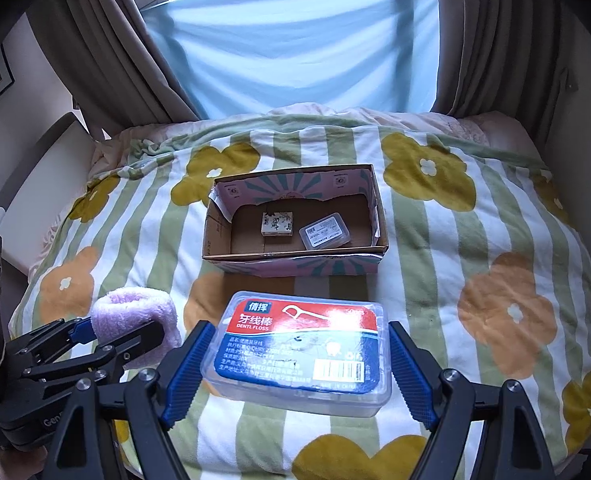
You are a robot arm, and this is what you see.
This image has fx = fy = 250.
[request] Estimate, in the real 3D scene, the distance from point (157, 232) to the box at (292, 263). Report lengths in cm. Roughly is fine. Don't use digits.
[reply] thirty-seven centimetres
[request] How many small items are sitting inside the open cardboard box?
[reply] Two items
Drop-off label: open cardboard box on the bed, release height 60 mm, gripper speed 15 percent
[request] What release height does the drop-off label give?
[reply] The label gives a release height of 60 mm.
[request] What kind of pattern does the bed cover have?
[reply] It has green and white stripes with large yellow and orange flowers.
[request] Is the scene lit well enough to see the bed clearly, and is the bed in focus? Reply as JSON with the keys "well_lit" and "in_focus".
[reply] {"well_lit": true, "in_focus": true}
